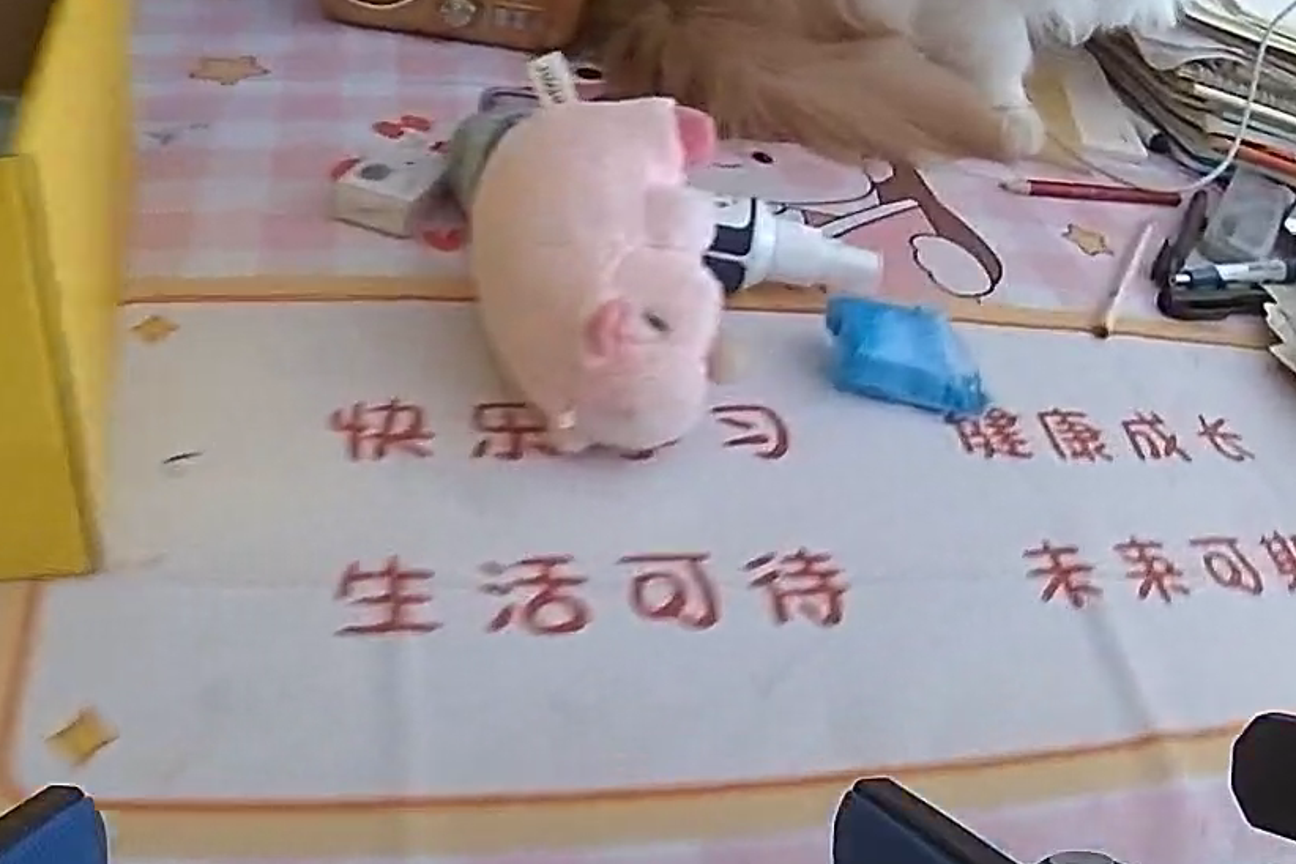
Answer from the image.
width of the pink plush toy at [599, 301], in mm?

Looks like 65 mm.

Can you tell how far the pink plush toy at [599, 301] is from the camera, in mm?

It's 303 mm away.

